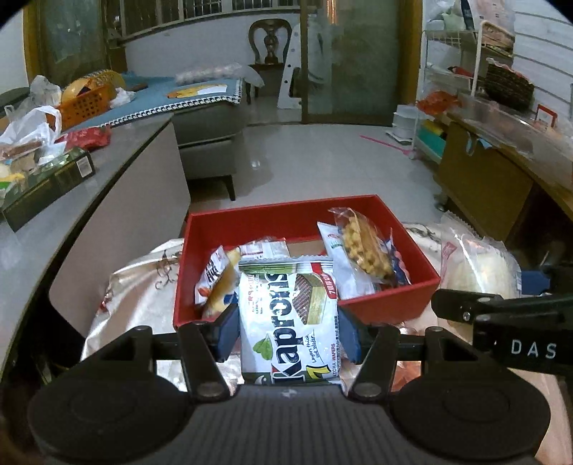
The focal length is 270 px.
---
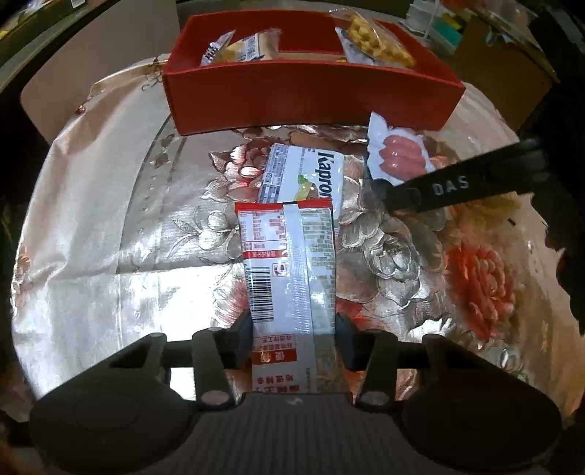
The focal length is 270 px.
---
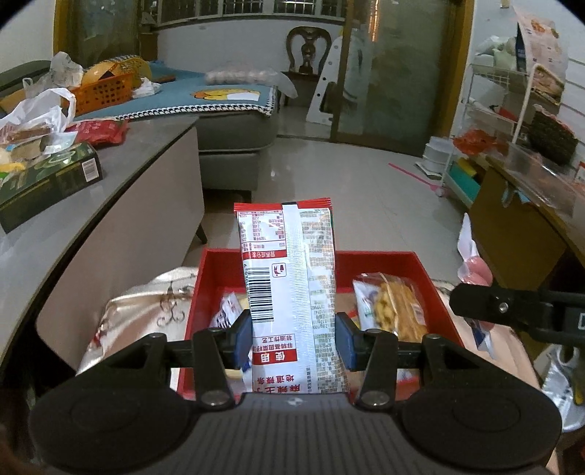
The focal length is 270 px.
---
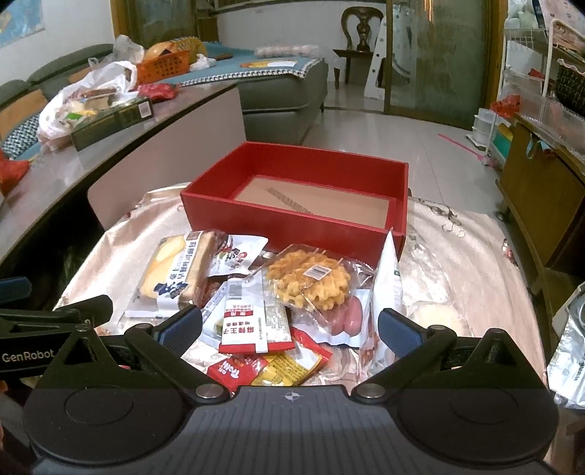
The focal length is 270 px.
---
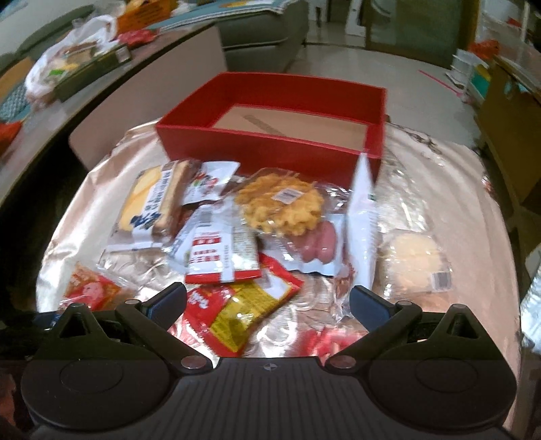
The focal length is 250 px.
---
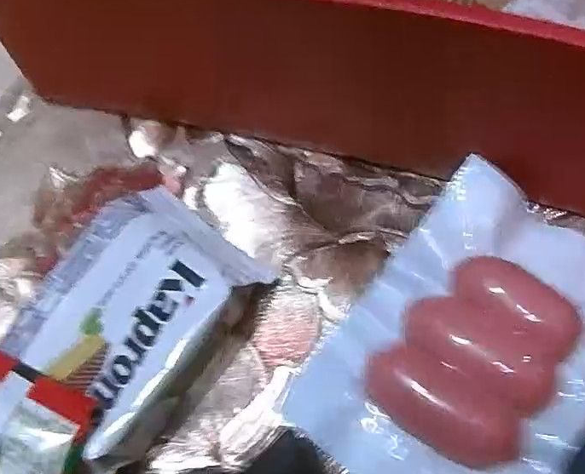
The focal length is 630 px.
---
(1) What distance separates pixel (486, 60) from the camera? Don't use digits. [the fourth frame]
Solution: one hundred nine centimetres
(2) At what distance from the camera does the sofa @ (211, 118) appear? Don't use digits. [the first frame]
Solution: seventy-two centimetres
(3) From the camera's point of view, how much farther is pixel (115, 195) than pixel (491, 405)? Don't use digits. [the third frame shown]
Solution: twenty-six centimetres
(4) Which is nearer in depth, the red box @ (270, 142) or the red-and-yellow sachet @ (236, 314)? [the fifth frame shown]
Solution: the red-and-yellow sachet
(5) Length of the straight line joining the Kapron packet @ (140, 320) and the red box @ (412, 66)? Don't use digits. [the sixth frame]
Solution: ten centimetres
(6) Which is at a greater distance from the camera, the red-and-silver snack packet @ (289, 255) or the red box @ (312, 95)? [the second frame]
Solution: the red box
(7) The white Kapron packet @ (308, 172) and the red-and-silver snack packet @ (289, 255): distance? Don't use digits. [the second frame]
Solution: seven centimetres
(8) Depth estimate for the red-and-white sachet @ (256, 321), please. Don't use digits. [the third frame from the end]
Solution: twenty-three centimetres
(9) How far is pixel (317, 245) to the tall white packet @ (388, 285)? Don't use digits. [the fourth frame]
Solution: ten centimetres
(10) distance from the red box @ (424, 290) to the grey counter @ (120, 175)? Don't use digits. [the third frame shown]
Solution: forty-five centimetres
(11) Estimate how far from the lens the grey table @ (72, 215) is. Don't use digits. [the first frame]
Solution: twenty-seven centimetres
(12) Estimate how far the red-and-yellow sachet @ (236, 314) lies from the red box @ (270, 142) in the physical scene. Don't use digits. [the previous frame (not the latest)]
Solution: seventeen centimetres
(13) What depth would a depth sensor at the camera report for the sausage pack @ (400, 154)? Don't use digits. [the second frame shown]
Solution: twenty-one centimetres
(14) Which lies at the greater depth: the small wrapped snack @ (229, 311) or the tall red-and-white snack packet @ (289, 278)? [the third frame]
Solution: the small wrapped snack
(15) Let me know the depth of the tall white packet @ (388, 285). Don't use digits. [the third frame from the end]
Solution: twenty-one centimetres
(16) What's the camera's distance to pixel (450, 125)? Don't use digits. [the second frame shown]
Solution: twenty-seven centimetres
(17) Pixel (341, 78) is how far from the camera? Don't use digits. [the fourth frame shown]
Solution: two hundred forty-four centimetres
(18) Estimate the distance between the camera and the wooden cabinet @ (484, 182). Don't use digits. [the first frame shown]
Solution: sixty-one centimetres
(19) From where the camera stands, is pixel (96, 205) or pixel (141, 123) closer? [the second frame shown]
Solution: pixel (96, 205)
